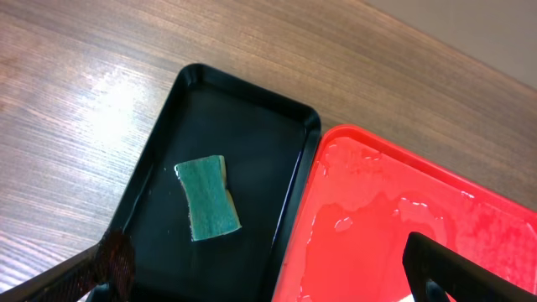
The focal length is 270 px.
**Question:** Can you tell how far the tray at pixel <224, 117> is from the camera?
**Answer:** Depth: 360 millimetres.

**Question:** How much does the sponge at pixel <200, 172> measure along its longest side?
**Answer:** Roughly 89 millimetres.

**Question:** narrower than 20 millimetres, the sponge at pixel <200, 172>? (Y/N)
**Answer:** N

